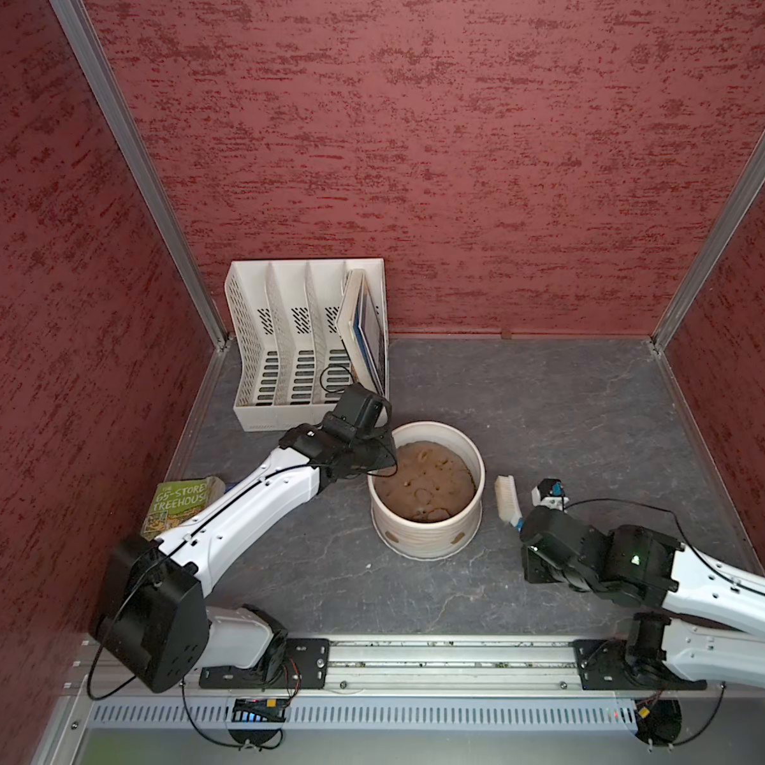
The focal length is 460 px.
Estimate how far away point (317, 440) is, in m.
0.591
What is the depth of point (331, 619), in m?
0.802
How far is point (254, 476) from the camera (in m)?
0.526
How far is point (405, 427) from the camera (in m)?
0.856
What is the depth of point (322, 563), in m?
0.865
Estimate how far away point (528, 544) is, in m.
0.577
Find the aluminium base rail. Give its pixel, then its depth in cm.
(359, 667), 76.6 cm
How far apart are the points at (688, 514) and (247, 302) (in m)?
1.056
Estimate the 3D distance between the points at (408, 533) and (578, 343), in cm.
72.9
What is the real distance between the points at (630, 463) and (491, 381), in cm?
36.2
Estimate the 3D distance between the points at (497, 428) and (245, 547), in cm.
67.2
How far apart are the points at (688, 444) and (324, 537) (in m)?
0.817
